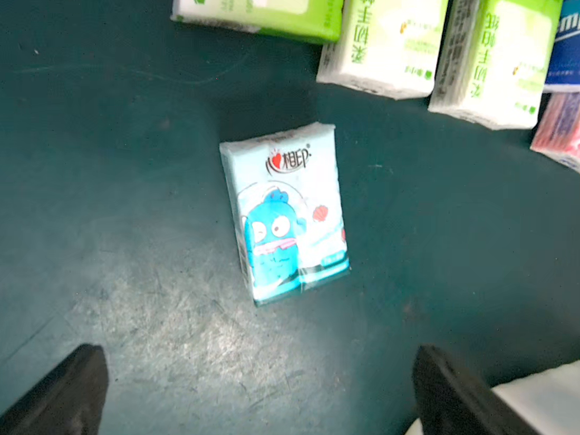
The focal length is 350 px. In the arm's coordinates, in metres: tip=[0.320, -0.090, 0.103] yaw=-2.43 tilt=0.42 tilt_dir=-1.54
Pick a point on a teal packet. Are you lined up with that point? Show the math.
Teal packet: pixel (283, 212)
Going straight down, the gripper lands at: (214, 246)
Offset right in the image ≈ 0.028 m
Offset up in the image ≈ 0.022 m
Image right, in the arm's axes = (cos(yaw), sin(yaw)) = (cos(-2.43), sin(-2.43)) = (-0.757, -0.653)
Image up, in the arm's axes = (-sin(yaw), cos(yaw)) = (0.653, -0.757)
Move = offset right × image right + offset up × image up = 0.028 × (-0.757, -0.653) + 0.022 × (0.653, -0.757) = (-0.007, -0.035) m
New position = tip + move = (0.320, -0.090) + (-0.007, -0.035) = (0.313, -0.125) m
Distance to move = √((-0.007)² + (-0.035)²) = 0.036 m
Lined up (within 0.02 m)? 0.036 ≥ 0.02, so no
